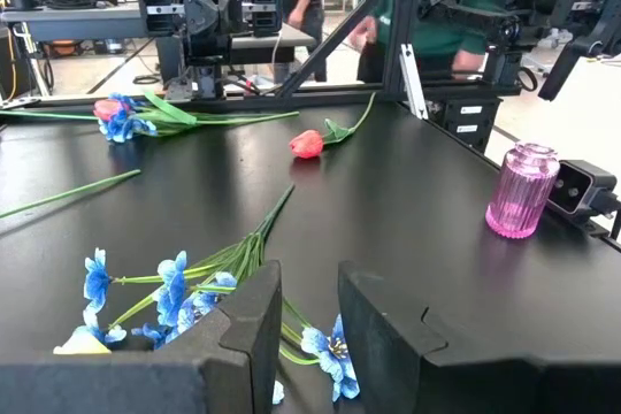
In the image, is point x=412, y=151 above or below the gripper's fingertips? Point x=412, y=151 appears above the gripper's fingertips in the image.
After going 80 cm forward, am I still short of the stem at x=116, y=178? Nope.
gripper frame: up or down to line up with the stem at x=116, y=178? It's down in the gripper's frame.
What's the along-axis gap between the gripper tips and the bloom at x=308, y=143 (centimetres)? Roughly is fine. 41 cm from the fingertips.
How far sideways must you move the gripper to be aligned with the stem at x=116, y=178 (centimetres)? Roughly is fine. Best guess: 21 cm left.
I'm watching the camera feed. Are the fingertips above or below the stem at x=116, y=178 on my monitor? The fingertips appear below the stem at x=116, y=178 in the picture.
